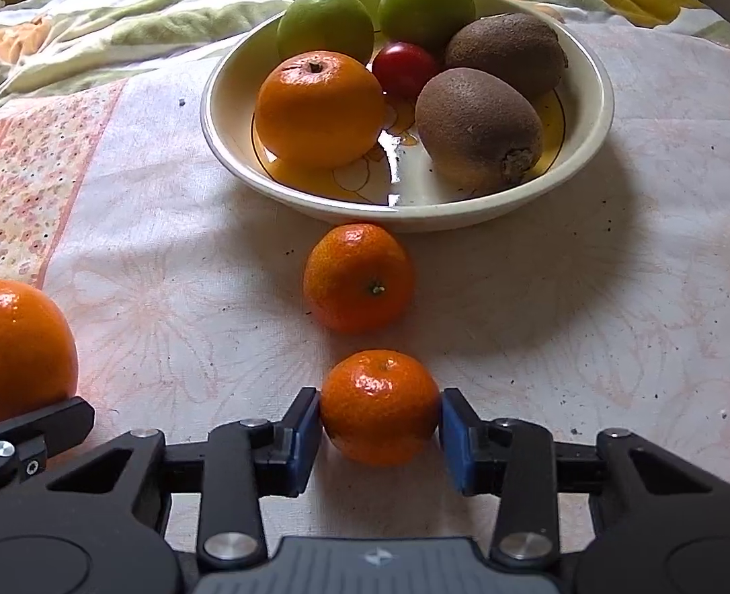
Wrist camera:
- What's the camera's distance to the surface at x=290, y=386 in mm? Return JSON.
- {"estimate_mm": 180}
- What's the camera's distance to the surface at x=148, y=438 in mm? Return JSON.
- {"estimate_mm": 90}
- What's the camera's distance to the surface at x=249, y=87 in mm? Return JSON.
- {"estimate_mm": 251}
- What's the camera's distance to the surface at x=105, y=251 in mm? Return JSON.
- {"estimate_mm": 223}
